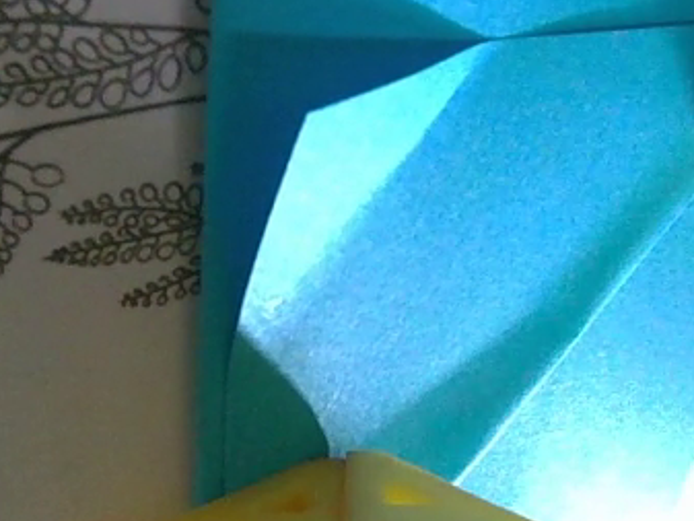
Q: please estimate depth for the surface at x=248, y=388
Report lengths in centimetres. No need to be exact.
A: Maybe 8cm.
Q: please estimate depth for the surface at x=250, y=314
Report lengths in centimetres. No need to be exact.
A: Maybe 8cm.
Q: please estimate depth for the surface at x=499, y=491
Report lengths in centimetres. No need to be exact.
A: Maybe 12cm.
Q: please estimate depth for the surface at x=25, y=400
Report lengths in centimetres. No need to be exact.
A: Maybe 7cm.
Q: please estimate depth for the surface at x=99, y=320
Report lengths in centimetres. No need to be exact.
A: Maybe 7cm.
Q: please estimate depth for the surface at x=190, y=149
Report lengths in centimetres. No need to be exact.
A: Maybe 6cm.
